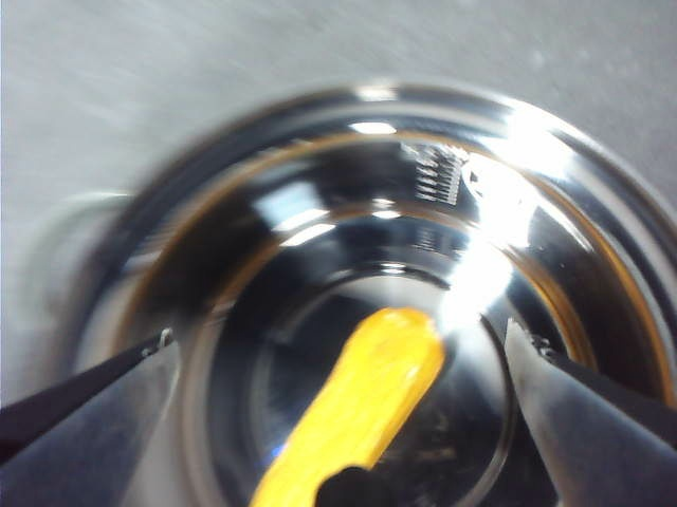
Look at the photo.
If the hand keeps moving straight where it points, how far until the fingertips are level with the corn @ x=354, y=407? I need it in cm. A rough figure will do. 5
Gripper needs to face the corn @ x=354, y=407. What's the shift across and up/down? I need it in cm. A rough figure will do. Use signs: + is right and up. [0, -6]
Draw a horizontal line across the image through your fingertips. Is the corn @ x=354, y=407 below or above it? below
